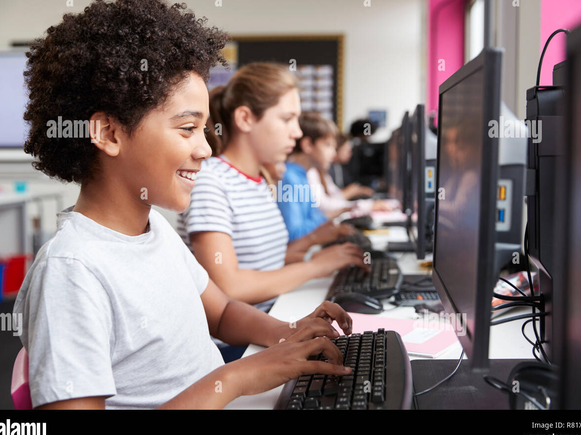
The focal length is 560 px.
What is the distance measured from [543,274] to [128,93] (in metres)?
0.70

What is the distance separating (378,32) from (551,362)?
6065mm

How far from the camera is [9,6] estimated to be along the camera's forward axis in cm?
655

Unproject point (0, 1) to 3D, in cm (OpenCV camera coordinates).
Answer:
(-338, -253, 656)

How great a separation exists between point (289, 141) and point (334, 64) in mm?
4977

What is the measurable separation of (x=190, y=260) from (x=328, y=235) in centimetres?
107

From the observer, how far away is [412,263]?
6.20 ft

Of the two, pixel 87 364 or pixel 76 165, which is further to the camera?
pixel 76 165

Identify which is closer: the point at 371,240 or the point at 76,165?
the point at 76,165

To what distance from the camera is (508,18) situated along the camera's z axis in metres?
1.81

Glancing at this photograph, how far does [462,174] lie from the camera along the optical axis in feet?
2.50

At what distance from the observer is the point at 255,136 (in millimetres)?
1683

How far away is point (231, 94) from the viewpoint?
1698mm

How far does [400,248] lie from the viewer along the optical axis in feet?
7.05

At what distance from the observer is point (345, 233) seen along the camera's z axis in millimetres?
2060

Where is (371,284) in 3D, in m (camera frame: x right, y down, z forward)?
(0.20, 0.17, 1.40)

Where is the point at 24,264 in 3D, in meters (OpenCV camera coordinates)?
(-1.70, 0.30, 3.59)

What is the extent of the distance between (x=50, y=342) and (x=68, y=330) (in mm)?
23

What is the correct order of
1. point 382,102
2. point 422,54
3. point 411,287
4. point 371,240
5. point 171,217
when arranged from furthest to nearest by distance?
point 382,102
point 422,54
point 371,240
point 171,217
point 411,287

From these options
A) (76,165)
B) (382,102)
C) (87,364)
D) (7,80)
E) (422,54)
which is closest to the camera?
(87,364)

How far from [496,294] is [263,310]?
70 centimetres

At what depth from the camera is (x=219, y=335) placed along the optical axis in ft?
3.69

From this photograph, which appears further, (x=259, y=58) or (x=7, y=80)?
(x=259, y=58)
